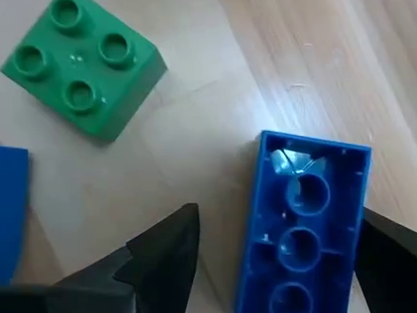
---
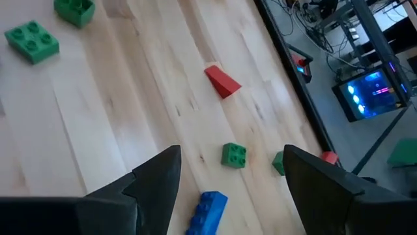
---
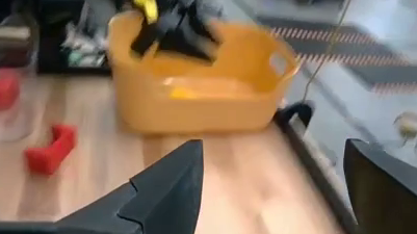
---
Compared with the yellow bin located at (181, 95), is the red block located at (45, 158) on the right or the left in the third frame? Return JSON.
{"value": "left"}
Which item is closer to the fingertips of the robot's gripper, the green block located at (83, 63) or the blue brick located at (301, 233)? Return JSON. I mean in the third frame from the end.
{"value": "blue brick"}
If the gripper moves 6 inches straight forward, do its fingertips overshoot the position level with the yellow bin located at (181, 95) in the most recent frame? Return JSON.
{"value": false}
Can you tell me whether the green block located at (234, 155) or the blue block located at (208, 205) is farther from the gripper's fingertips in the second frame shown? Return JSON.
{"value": "green block"}
